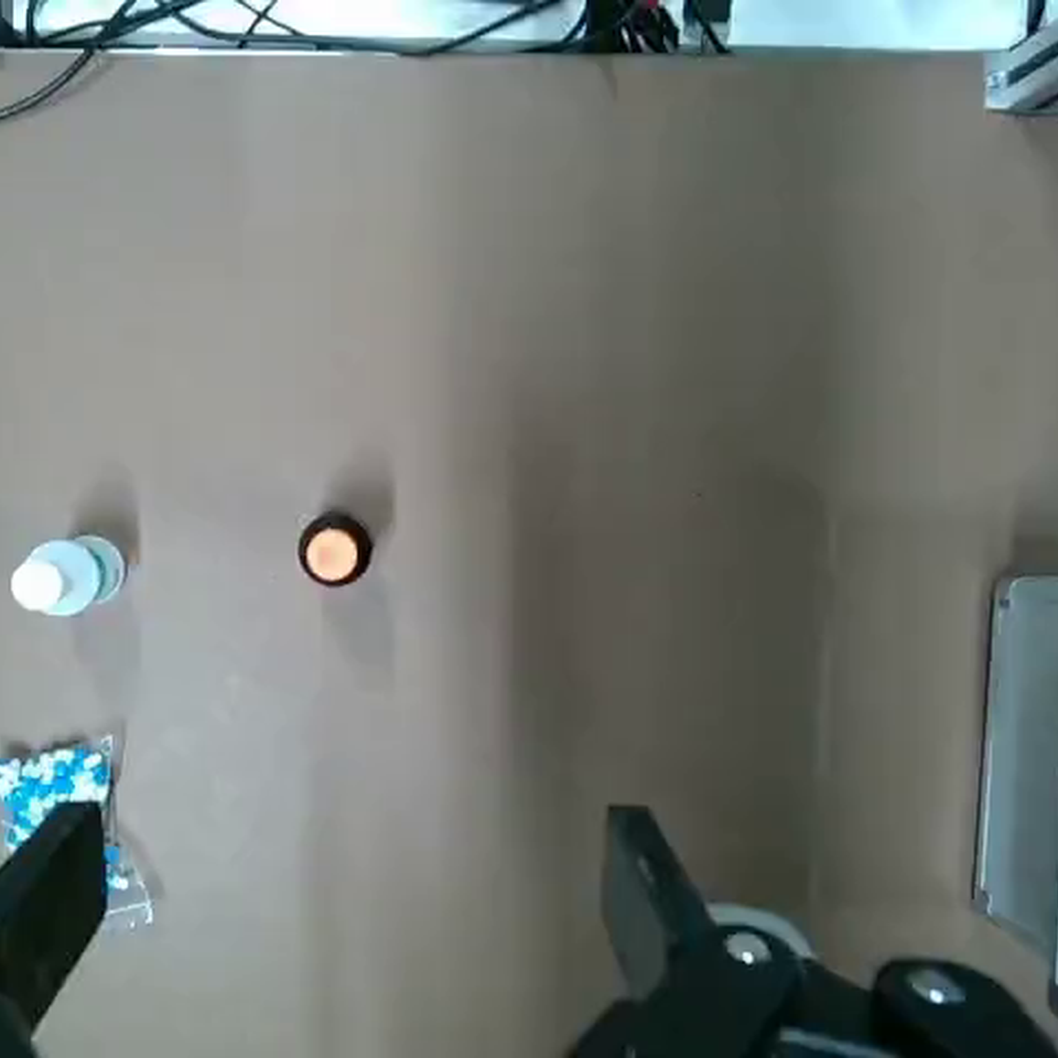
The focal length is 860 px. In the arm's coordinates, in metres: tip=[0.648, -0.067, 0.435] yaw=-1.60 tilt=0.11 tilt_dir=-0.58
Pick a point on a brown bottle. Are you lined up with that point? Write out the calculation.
Brown bottle: pixel (333, 552)
Spot straight below the gripper: (367, 593)
Offset right in the picture ≈ -0.018 m
Offset up in the picture ≈ 0.033 m
Picture right, in the arm's axes = (cos(yaw), sin(yaw)) = (cos(-1.60), sin(-1.60)) = (-0.029, -1.000)
Picture up, in the arm's axes = (-sin(yaw), cos(yaw)) = (1.000, -0.029)
Move = offset right · picture right + offset up · picture up = -0.018 · (-0.029, -1.000) + 0.033 · (1.000, -0.029) = (0.034, 0.017) m
Goal = tip + move = (0.648, -0.067) + (0.034, 0.017) = (0.682, -0.050) m
Length of the move = √(0.034² + 0.017²) = 0.038 m
Lined up (within 0.02 m)? 0.038 ≥ 0.02, so no
